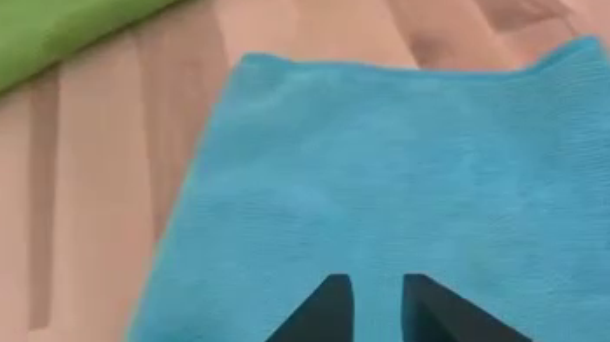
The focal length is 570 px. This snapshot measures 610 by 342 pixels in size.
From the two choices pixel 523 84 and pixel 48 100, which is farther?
pixel 48 100

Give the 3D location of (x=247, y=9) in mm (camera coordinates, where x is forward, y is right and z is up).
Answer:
(321, -32, 90)

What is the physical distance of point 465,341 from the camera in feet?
0.24

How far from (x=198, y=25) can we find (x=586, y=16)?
0.20 metres

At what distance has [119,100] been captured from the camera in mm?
291

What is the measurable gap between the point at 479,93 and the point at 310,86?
7.9 cm

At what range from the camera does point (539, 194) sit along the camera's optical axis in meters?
0.22

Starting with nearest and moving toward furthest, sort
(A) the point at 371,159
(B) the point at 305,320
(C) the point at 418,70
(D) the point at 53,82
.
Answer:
(B) the point at 305,320
(A) the point at 371,159
(C) the point at 418,70
(D) the point at 53,82

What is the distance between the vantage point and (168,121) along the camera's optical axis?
27.6cm

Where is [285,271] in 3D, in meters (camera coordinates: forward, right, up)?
(0.216, -0.007, -0.038)

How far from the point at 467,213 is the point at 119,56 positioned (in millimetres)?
204

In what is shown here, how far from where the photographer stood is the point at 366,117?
25.7 cm

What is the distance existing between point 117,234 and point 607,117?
0.687 ft

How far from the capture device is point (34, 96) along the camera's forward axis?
0.30 meters

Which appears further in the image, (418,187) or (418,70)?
(418,70)

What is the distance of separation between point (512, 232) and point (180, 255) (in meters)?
0.13

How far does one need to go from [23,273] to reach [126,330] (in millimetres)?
57

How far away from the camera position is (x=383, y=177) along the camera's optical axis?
0.773ft

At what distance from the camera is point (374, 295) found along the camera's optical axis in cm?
20.3

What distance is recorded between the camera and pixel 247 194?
24.1 cm

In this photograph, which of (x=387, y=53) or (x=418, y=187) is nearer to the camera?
(x=418, y=187)

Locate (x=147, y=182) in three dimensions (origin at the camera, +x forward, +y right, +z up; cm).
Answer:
(25.4, -7.0, -0.5)

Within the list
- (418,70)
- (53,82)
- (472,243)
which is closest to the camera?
(472,243)
